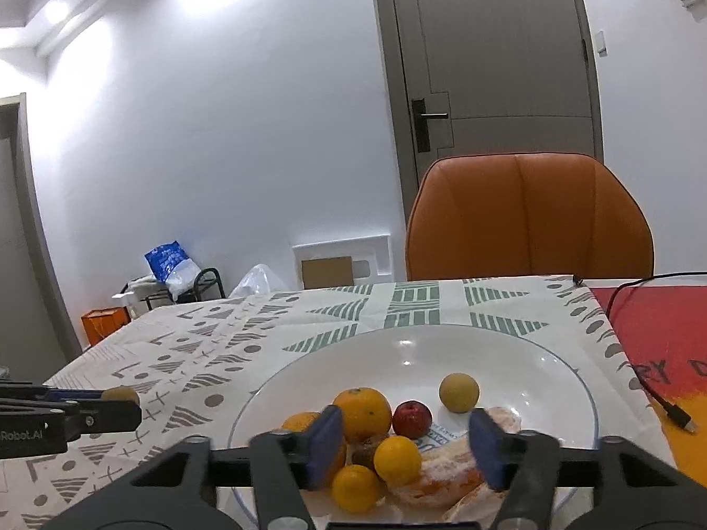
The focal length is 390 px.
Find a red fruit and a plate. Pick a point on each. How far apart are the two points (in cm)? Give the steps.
Red fruit: pixel (412, 418), depth ≈ 22.9 cm
Plate: pixel (498, 353), depth ≈ 26.6 cm
Difference across the image ≈ 7.0 cm
Depth difference = 26.6 − 22.9 = 3.7 cm
Total distance = √(difference across the image² + depth difference²) = √(7.0² + 3.7²) = 7.9 cm
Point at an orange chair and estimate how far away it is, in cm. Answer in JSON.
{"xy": [529, 216], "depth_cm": 71.3}
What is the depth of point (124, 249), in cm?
189.4
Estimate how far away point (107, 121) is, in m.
1.569
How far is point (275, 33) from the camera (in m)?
1.353
